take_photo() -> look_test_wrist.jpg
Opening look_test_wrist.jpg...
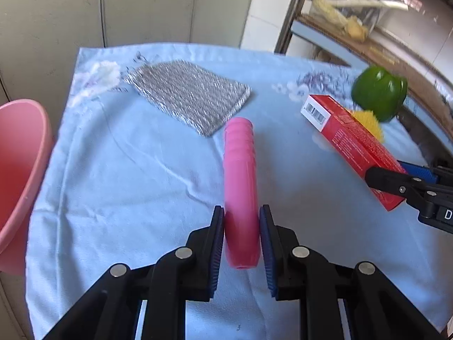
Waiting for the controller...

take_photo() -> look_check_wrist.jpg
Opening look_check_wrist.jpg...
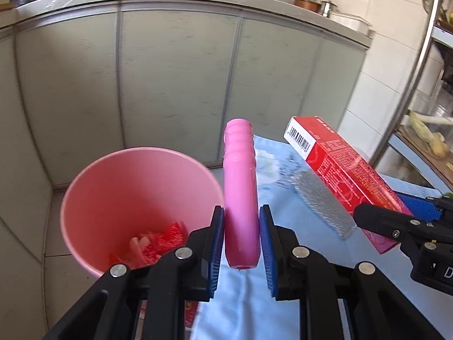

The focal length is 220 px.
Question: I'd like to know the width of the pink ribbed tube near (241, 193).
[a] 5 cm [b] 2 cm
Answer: [b]

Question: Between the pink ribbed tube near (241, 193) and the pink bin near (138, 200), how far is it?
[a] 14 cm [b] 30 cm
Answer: [b]

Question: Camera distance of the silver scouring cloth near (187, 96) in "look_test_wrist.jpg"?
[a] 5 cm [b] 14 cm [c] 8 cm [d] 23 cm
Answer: [d]

